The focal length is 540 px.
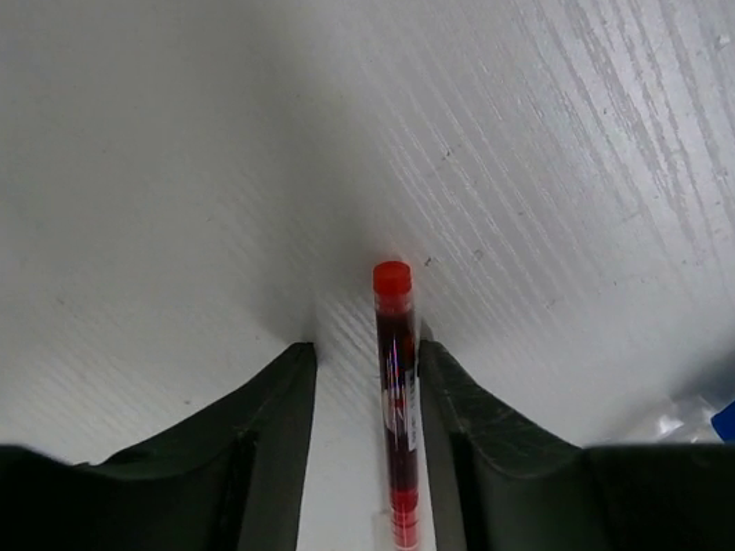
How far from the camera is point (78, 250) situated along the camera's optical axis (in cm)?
13.6

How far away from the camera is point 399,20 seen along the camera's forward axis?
0.356 ft

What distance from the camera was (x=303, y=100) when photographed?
0.383ft

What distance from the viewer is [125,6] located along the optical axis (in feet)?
0.358

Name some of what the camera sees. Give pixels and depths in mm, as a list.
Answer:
- thin red pen (395, 394): 148 mm

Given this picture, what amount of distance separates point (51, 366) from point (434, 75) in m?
0.130

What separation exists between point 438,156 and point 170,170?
6.1cm

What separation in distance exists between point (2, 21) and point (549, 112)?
114 millimetres

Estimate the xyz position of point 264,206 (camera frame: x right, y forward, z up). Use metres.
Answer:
(-0.024, 0.129, 0.016)

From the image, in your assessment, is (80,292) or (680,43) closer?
(680,43)

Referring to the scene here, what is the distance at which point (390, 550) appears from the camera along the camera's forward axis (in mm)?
191

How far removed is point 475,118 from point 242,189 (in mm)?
55

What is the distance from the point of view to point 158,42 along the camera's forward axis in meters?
0.112

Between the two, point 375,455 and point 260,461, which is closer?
point 260,461

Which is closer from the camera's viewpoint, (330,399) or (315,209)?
(315,209)

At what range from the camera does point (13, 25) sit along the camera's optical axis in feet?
0.367

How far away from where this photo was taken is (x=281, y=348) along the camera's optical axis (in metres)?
0.149

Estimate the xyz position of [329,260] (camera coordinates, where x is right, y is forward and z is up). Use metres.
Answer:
(-0.009, 0.135, 0.004)
